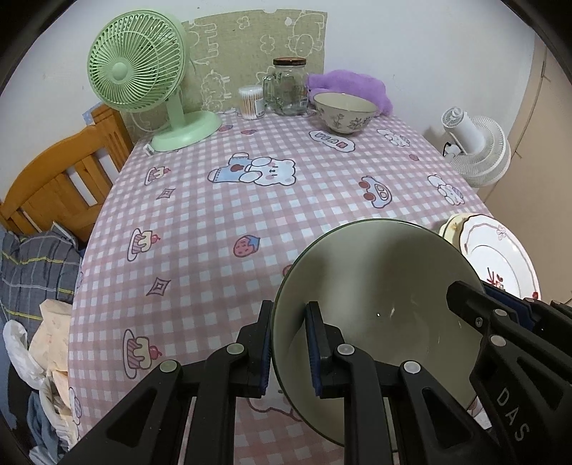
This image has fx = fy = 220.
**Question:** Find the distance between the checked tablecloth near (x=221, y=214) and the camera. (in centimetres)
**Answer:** Around 26.7 cm.

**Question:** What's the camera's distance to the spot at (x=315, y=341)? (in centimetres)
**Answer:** 8.5 cm, roughly.

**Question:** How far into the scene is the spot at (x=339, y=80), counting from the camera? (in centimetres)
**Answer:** Approximately 40.6 cm.

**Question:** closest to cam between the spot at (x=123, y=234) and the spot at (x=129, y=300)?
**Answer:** The spot at (x=129, y=300) is nearer.

